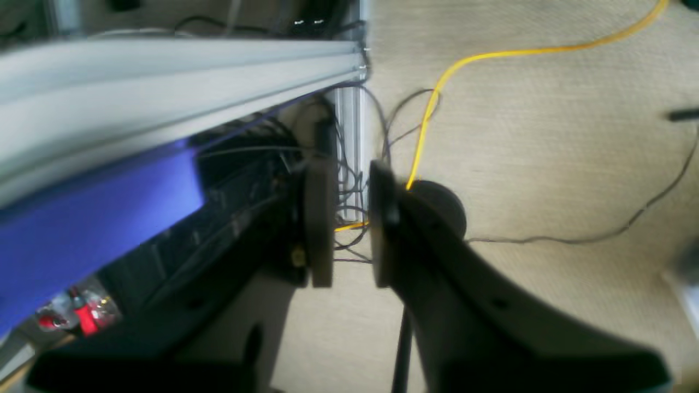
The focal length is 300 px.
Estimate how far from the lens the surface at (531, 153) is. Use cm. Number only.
57.3
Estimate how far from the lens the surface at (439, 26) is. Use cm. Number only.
53.1
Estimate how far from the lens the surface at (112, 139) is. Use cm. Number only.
15.1
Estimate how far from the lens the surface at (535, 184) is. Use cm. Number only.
59.4
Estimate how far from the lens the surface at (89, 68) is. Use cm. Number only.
13.5
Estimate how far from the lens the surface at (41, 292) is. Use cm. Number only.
12.2
